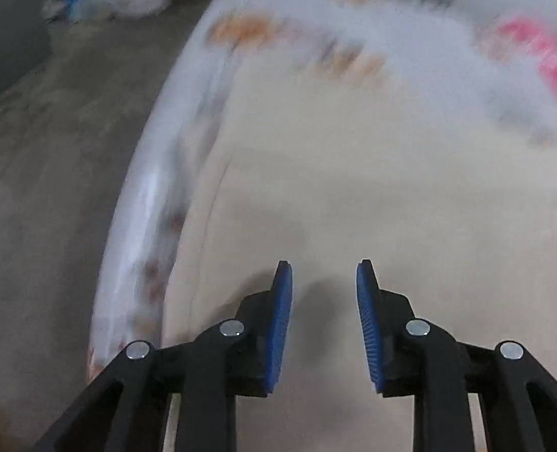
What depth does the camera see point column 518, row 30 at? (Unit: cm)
I'd say 49.4 cm.
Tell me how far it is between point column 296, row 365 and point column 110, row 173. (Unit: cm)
roughly 75.2 cm
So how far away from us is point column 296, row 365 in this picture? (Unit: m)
Approximately 0.130 m.
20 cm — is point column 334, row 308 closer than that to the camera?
Yep
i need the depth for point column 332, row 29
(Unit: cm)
About 30.2 cm from the camera.
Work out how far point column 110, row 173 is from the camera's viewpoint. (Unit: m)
0.710 m.
